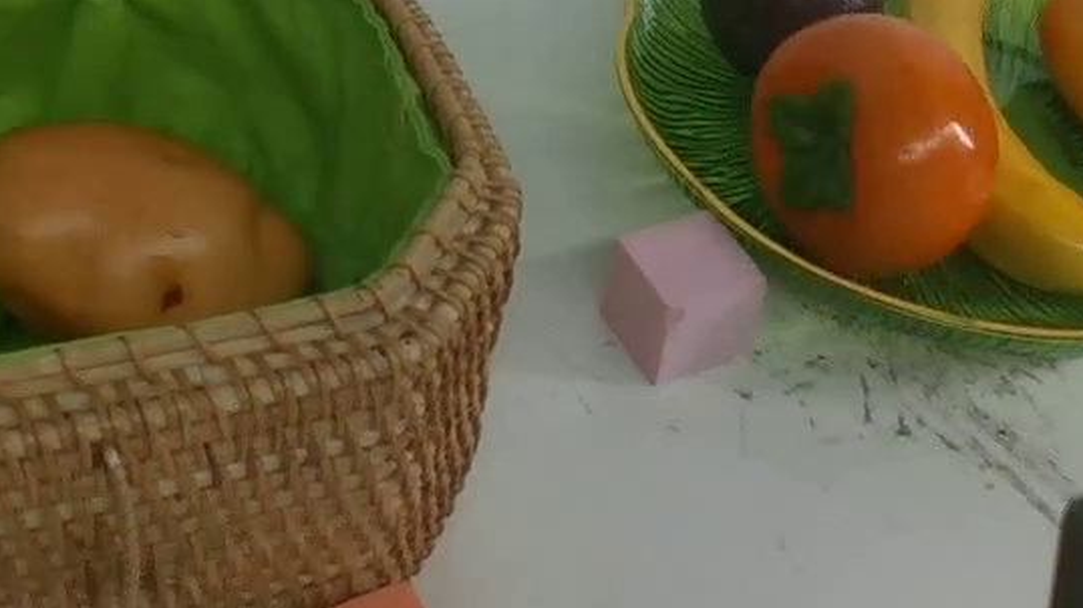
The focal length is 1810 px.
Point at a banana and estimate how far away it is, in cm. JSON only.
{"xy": [1041, 236], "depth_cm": 55.9}
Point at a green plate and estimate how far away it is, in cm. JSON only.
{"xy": [953, 300], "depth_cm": 56.9}
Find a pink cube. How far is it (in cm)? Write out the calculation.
Location: (683, 296)
Endpoints: (606, 321), (757, 271)
Size in pixels = √((757 - 606)² + (321 - 271)²) = 159 px
Physical size ≈ 5.0 cm
Depth = focal length × physical size / size in pixels = 1810 × 5.0 / 159 = 56.9 cm
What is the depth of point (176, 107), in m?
0.503
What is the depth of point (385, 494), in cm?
41.8
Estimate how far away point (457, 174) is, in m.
0.428
